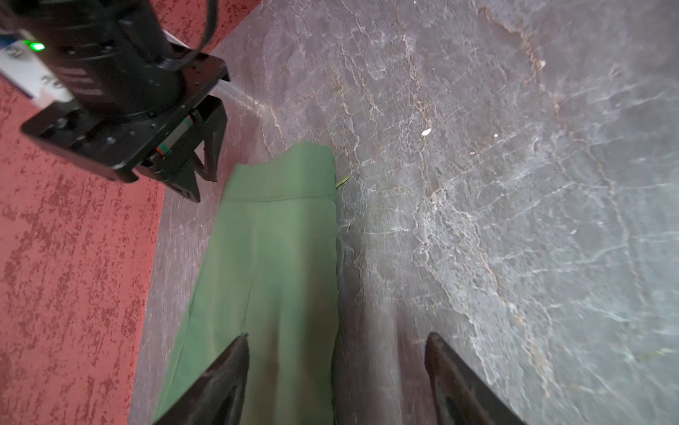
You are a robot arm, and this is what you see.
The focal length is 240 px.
lateral gap from the gripper to the green skirt: Left: 45 mm.
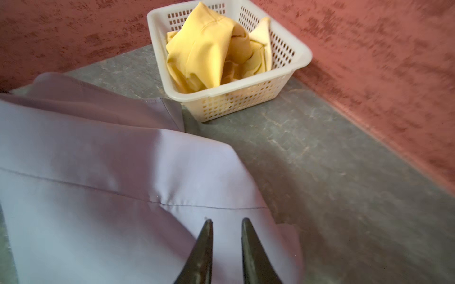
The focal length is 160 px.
lateral gap from the gripper to the cloth seen at [215, 55]: Left: 16 mm.
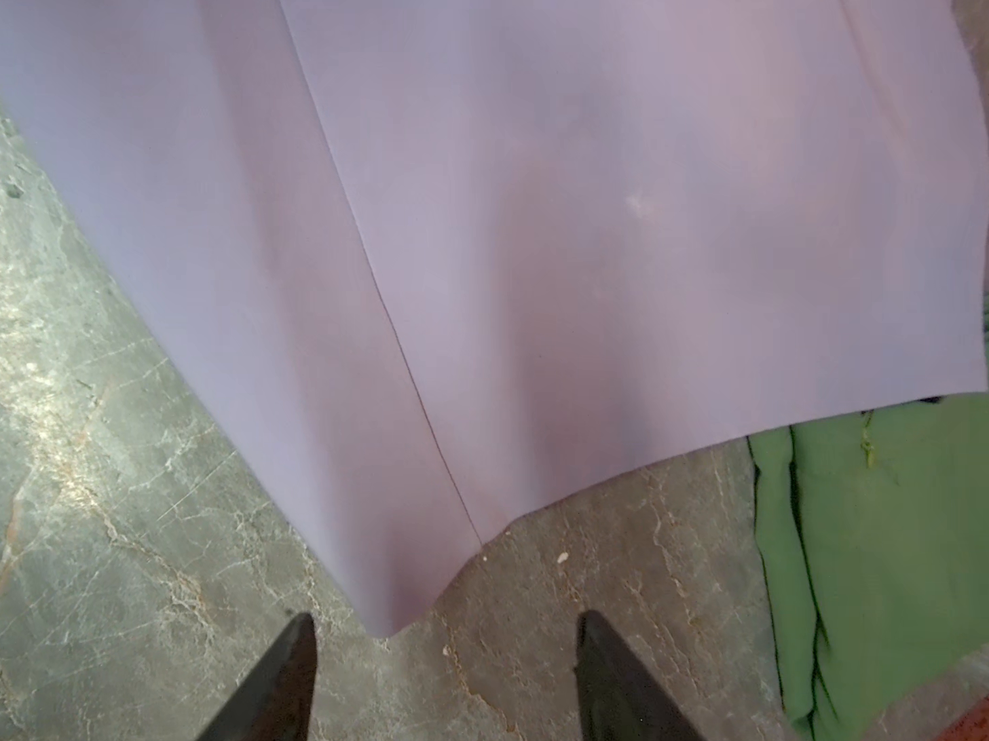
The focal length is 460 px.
lateral gap from the gripper to the cloth seen at [916, 517]: Right: 256 mm.
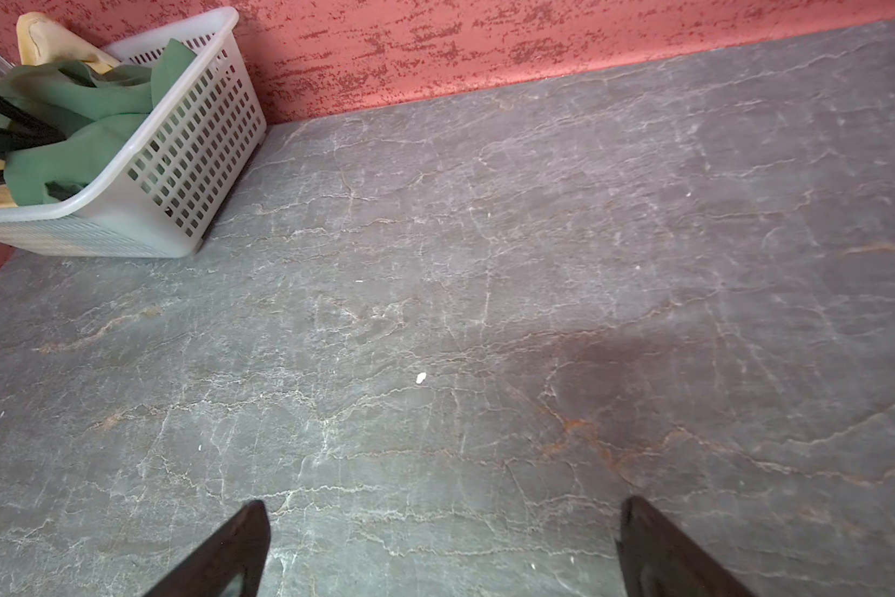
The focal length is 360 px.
lateral gap from the gripper to the white basket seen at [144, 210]: Left: 246 mm.
